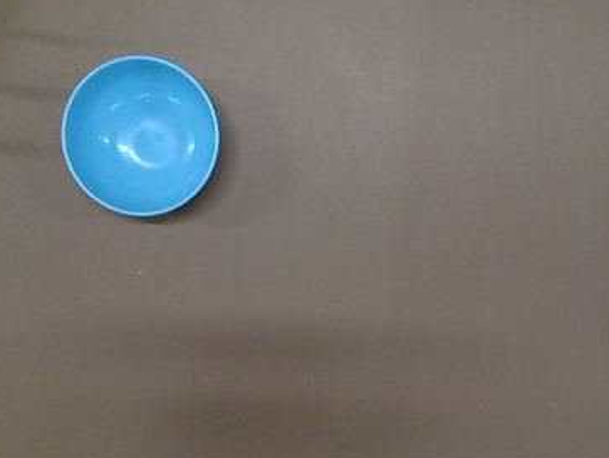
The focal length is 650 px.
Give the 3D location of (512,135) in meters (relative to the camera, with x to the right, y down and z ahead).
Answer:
(0.193, -0.087, 0.606)

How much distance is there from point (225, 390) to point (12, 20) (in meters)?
0.398

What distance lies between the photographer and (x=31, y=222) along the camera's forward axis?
617 millimetres

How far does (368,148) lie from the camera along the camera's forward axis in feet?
1.998

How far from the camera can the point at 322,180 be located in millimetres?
611

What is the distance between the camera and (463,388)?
622mm

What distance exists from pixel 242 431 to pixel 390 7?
1.393 ft

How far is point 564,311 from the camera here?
0.616 m

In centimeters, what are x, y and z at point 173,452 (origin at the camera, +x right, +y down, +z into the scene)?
(-12.9, 22.0, 63.0)

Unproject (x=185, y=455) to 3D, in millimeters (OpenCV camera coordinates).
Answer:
(-117, 223, 630)

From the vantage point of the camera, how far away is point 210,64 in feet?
1.987

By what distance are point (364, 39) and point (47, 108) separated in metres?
0.301

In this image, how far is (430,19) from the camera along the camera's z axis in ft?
1.971

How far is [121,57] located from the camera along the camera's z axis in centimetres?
56.1

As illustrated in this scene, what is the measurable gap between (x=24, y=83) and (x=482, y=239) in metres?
0.452

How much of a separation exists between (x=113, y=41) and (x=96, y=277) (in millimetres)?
221

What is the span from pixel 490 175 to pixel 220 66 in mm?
270

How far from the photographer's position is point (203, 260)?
2.027 feet
